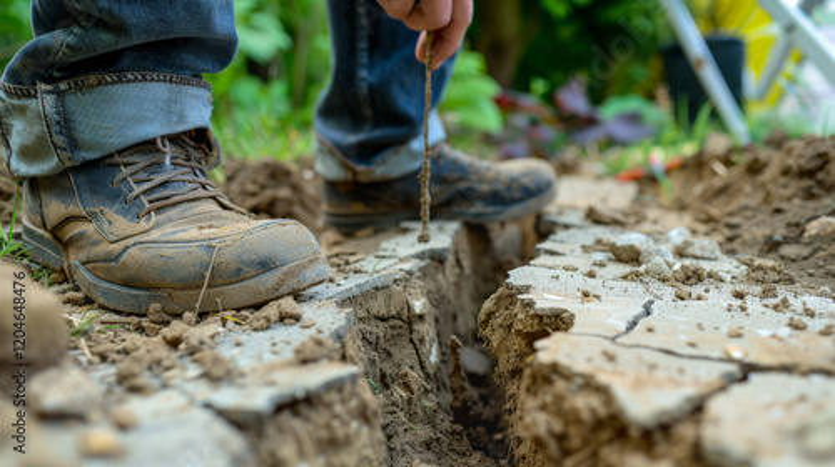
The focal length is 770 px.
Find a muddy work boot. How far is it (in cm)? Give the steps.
Location: (164, 234)
Opposite edges: (27, 204), (324, 267)
Size in pixels = √((324 − 27)² + (267 − 204)²) = 304 px
Physical size ≈ 26.4 cm
Depth = focal length × physical size ÷ size in pixels = 770 × 26.4 ÷ 304 = 66.9 cm
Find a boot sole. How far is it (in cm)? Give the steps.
Location: (177, 296)
Opposite edges: (30, 256), (321, 282)
Size in pixels = √((321 − 30)² + (282 − 256)²) = 292 px
Physical size ≈ 24.8 cm
Depth = focal length × physical size ÷ size in pixels = 770 × 24.8 ÷ 292 = 65.4 cm
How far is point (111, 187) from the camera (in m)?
0.681
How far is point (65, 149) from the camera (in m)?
0.666
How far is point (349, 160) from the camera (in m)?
0.942
